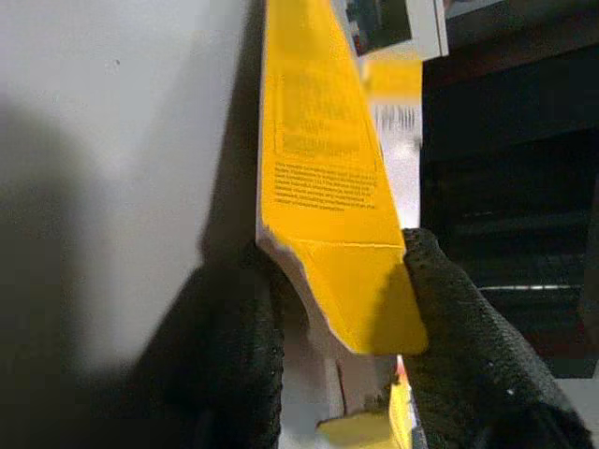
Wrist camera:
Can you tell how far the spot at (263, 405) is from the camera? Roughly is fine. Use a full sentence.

The spot at (263, 405) sits 6 cm from the camera.

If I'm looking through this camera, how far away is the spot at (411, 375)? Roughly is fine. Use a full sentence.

Relative to the camera, the spot at (411, 375) sits at a depth of 8 cm.

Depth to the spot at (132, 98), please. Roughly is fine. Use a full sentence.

In this image, the depth of the spot at (132, 98) is roughly 8 cm.

